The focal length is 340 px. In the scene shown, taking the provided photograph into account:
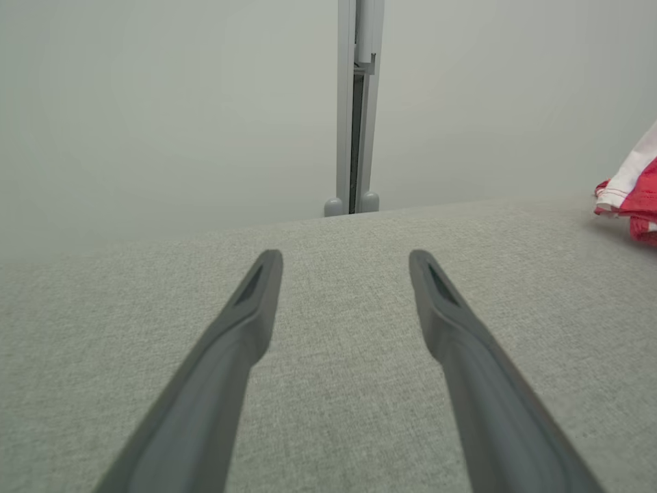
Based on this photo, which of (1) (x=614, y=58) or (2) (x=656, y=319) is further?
(1) (x=614, y=58)

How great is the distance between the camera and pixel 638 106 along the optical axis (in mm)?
760

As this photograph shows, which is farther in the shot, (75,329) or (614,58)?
(614,58)

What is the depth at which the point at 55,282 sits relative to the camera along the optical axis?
0.872 ft

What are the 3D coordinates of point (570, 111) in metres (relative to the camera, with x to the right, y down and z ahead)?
(0.561, -0.314, 0.729)

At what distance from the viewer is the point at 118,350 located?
197 millimetres

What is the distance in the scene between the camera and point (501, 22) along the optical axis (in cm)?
60.6

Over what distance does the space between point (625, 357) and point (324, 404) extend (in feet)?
0.564

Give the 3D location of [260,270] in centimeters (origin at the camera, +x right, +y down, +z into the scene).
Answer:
(-1.9, 0.7, 9.6)

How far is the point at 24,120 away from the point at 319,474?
0.664 meters

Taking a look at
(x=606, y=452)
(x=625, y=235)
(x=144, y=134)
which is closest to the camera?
(x=606, y=452)

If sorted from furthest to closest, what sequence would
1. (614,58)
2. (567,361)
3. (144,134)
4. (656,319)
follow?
1. (614,58)
2. (144,134)
3. (656,319)
4. (567,361)

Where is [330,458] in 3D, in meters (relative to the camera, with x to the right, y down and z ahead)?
(0.001, 0.090, 0.137)

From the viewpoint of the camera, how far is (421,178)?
740 millimetres

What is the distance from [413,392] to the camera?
161 millimetres

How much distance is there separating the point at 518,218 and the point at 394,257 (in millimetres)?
170

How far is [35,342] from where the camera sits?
0.204 m

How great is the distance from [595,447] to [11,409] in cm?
27.5

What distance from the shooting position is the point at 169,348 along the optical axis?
0.643ft

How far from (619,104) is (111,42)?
1.048m

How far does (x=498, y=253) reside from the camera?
0.271 m

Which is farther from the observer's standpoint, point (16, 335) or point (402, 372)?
point (16, 335)

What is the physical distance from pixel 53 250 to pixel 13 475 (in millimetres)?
606
